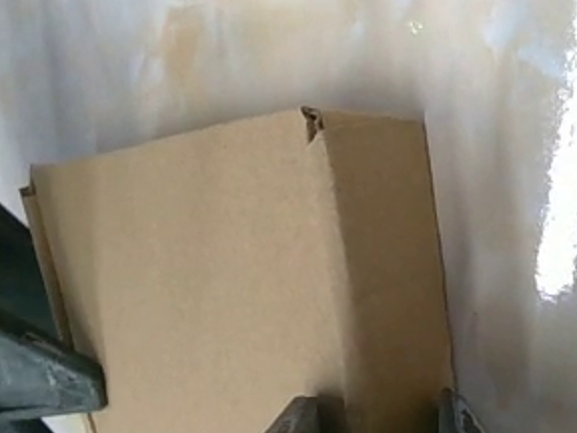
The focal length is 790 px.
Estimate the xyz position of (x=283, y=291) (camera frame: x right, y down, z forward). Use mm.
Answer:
(-1, 14, 147)

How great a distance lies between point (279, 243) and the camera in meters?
0.145

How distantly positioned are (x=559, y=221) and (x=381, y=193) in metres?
0.031

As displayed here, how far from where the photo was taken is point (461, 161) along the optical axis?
13.9cm

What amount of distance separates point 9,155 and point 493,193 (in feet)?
0.754

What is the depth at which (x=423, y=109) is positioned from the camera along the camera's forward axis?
0.145m

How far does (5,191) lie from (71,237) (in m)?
0.124

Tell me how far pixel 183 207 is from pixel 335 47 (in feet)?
0.149

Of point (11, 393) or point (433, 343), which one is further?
point (11, 393)

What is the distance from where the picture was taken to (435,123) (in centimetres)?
14.3

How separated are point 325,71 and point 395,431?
74 millimetres

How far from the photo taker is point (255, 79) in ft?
0.603

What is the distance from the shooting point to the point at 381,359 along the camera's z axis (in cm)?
13.6

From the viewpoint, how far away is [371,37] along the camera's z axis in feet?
0.500

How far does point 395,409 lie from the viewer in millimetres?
138

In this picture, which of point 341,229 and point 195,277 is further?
point 195,277

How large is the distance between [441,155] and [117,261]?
3.60 inches

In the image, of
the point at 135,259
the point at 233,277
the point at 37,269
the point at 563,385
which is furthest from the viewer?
the point at 37,269

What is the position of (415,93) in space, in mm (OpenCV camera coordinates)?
(24, -22, 146)

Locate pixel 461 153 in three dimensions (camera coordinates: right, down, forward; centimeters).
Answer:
(3.1, -1.1, 13.9)

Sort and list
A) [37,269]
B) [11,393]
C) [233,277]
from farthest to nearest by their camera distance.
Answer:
1. [37,269]
2. [11,393]
3. [233,277]

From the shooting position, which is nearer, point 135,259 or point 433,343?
point 433,343

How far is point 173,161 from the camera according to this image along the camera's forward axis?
170 millimetres
